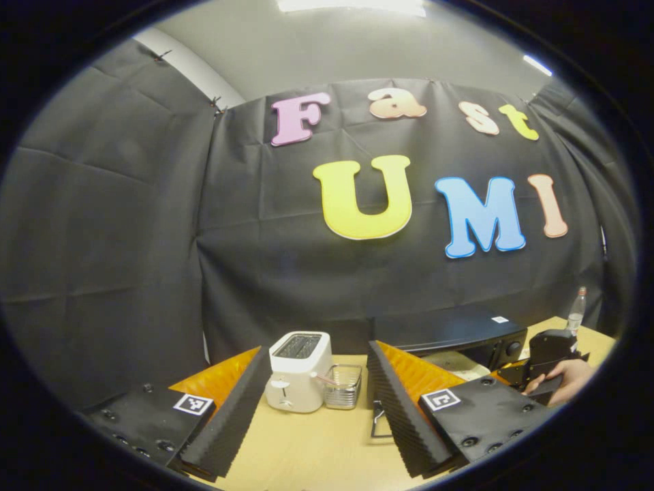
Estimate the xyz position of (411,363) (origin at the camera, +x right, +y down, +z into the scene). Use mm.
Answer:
(51, 78, 104)

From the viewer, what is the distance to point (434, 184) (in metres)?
0.686

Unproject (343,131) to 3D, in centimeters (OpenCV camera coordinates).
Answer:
(7.7, -53.5, 78.6)

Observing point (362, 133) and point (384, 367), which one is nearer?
point (384, 367)

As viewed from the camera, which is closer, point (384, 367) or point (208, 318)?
point (384, 367)

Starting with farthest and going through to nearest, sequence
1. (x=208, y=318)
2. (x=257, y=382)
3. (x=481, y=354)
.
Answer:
1. (x=208, y=318)
2. (x=481, y=354)
3. (x=257, y=382)

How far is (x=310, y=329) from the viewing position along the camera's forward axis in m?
0.686

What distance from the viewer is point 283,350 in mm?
428

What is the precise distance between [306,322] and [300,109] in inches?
41.73

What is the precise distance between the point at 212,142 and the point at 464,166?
117.6 cm

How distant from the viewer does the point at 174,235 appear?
2.021 feet

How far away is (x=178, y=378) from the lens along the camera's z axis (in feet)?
1.511

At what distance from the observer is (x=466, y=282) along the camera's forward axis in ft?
2.021

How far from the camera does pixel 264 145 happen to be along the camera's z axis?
33.20 inches

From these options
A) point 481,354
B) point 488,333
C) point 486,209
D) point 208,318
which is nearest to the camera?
point 488,333

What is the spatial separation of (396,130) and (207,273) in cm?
100.5

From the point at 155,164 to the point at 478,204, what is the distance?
3.872 ft

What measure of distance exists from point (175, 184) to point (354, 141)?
0.721 meters

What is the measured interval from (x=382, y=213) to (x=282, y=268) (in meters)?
0.397

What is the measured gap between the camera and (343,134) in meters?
0.784

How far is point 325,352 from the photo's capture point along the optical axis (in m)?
0.449

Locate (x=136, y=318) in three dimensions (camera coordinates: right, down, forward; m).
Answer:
(-0.525, 0.229, 0.397)
